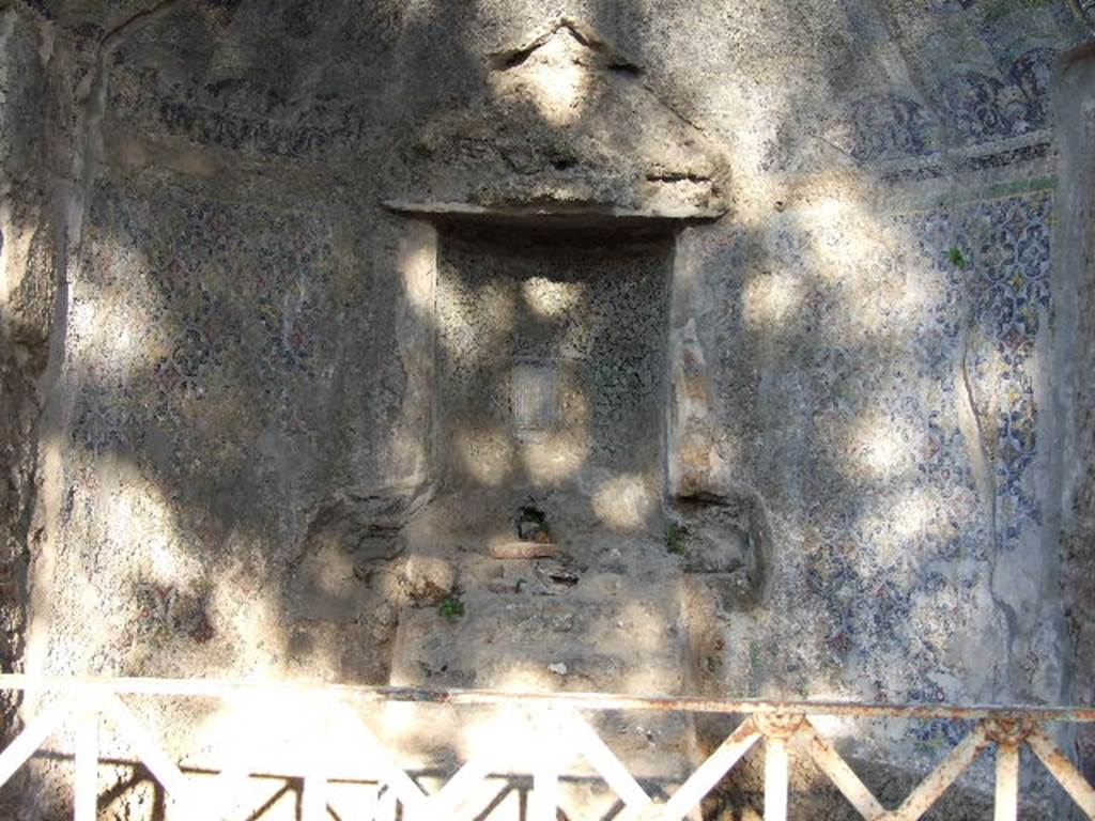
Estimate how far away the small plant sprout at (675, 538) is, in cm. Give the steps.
Edges: (675, 523), (675, 554)
Physical size ≈ 14.0 cm
Size in pixels = 554 − 523 = 31 px
Focal length ≈ 1090 px
Distance from the camera = focal length × physical size / size in pixels = 1090 × 14.0 / 31 = 492.3 cm
